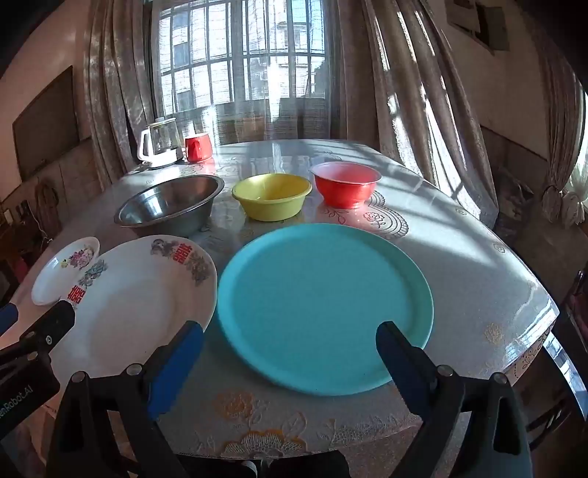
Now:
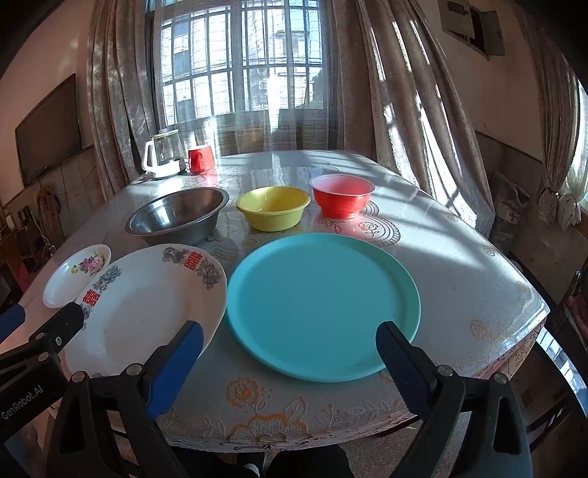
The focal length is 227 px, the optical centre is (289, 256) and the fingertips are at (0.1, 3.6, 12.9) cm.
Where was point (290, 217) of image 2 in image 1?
[289, 206]
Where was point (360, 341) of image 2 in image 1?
[365, 348]
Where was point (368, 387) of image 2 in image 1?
[376, 400]
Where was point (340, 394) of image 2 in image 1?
[345, 409]
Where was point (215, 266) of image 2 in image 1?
[205, 260]
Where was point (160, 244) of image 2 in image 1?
[149, 235]
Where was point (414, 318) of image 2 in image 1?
[427, 322]
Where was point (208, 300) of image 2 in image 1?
[197, 298]
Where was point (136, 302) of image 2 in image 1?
[123, 299]
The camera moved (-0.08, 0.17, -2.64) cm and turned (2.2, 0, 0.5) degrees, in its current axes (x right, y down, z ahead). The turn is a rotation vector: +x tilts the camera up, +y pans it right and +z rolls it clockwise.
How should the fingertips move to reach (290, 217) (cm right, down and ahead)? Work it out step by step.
Same point in image 1: (289, 206)
Lens distortion: small
Corrected for the turn = (289, 206) rotated by (-2.2, 0, -0.5) degrees = (289, 215)
Disparity in y = 215 - 217 = -2 px, too small to triangulate
Estimated depth ~ 32.5 cm
Right of the camera = (x - centre x) * depth / focal length = (290 - 289) * 32.5 / 227 = 0.1 cm
Down from the camera = (y - centre y) * depth / focal length = (217 - 256) * 32.5 / 227 = -5.6 cm
From the fingertips = (right, down, depth) - fingertips = (0.1, -5.6, 32.5) - (0.1, 3.6, 12.9) = (0.0, -9.2, 19.6) cm
Would closing now pinch that exact spot? no
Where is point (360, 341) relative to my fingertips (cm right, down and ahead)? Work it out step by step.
Same point in image 1: (365, 348)
Lens distortion: too large to triangulate
Estimated depth ~ 18.7 cm
Right of the camera ~ 6.4 cm
Down from the camera ~ 7.6 cm
From the fingertips = (right, down, depth) - fingertips = (6.4, 7.6, 18.7) - (0.1, 3.6, 12.9) = (6.3, 4.0, 5.8) cm
Would closing now pinch that exact spot? no
